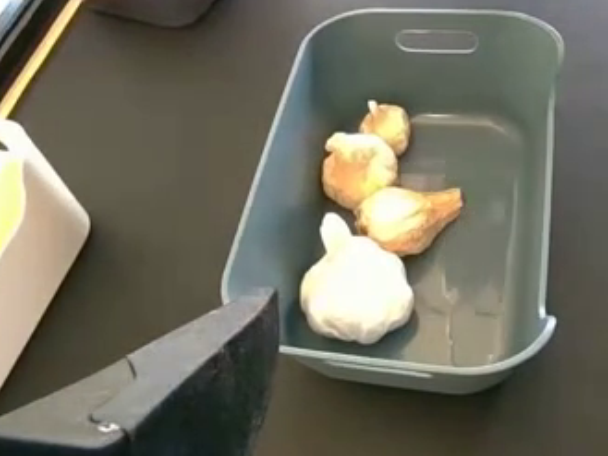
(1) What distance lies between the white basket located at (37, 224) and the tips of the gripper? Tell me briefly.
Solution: It's 0.31 meters.
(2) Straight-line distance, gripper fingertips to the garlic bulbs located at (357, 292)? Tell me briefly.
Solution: It measures 0.19 meters.
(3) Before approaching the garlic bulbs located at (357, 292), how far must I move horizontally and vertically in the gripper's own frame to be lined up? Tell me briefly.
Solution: Shift 0.03 meters to the left and 0.08 meters down.
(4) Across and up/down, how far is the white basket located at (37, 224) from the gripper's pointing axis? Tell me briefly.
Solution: Move 0.21 meters to the left and 0.06 meters down.
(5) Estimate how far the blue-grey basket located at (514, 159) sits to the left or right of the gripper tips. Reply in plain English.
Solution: For the blue-grey basket located at (514, 159): 0.06 meters to the right.
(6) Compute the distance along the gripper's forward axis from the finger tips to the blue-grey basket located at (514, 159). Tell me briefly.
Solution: 0.26 meters in the pointing direction.
